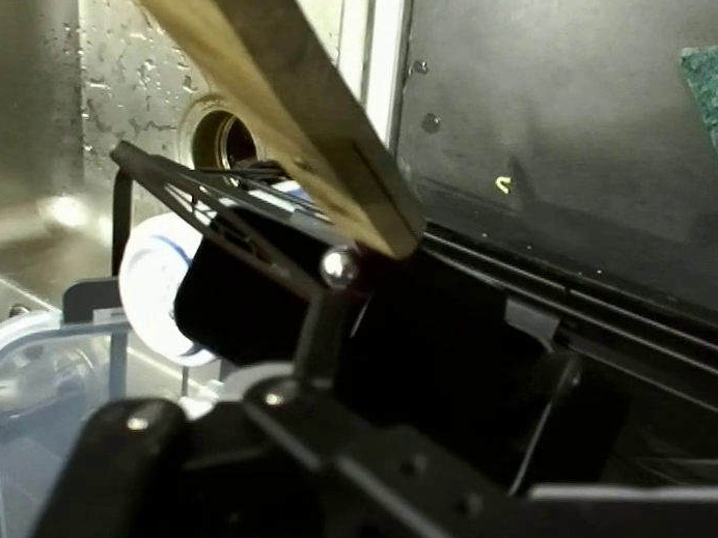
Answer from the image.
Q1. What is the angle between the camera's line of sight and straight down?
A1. 42 degrees

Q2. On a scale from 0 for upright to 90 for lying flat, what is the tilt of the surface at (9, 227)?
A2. 6 degrees

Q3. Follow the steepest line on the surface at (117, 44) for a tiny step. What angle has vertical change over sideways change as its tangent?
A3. 2 degrees

